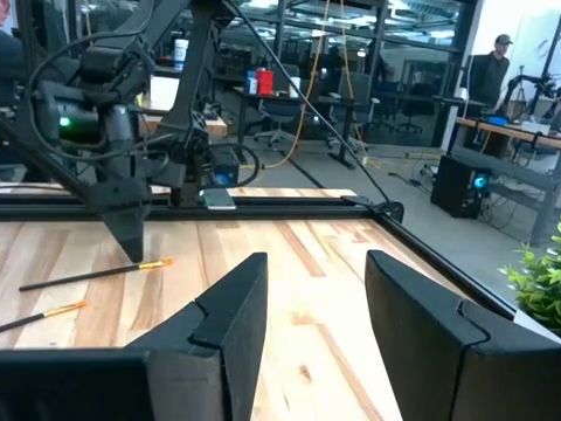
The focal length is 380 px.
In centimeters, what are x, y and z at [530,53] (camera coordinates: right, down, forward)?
(266.6, -167.8, 394.1)

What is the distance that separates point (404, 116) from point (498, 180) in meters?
2.090

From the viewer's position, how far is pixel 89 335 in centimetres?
38.0

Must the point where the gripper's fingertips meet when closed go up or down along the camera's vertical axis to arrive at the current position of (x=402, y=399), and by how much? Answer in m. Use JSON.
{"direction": "down", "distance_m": 0.024}

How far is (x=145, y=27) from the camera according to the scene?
1.561ft

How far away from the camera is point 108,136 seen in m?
0.460

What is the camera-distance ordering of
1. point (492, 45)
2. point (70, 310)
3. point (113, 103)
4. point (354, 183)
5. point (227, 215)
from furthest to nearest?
point (492, 45) > point (354, 183) > point (227, 215) > point (113, 103) > point (70, 310)

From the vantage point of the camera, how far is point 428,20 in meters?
4.740

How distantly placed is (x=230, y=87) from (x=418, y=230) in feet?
9.221

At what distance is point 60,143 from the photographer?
0.419 m

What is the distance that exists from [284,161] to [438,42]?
267.9 centimetres

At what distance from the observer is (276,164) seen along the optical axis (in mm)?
4030

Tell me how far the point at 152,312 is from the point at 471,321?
408 mm

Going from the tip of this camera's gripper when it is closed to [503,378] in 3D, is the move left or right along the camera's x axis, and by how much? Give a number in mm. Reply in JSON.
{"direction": "right", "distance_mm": 16}

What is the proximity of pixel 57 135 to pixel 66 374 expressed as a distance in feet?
1.459

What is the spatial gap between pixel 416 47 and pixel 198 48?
197.53 inches

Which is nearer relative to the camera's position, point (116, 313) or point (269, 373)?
point (269, 373)

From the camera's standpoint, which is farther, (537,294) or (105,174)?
(105,174)

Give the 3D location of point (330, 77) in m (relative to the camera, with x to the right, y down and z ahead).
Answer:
(0.638, -1.696, 4.827)

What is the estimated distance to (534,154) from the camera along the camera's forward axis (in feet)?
10.432

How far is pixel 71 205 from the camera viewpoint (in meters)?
0.624

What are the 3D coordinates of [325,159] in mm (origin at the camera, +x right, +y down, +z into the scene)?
(561, -632, 4709)

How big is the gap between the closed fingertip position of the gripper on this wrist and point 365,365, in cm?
31.2

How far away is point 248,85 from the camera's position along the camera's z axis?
4.023 m

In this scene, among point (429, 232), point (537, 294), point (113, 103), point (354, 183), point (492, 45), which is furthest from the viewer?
point (492, 45)

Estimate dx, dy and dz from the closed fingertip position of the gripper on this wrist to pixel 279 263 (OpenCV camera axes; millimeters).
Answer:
(-14, 60, 448)

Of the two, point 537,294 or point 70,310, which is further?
point 70,310
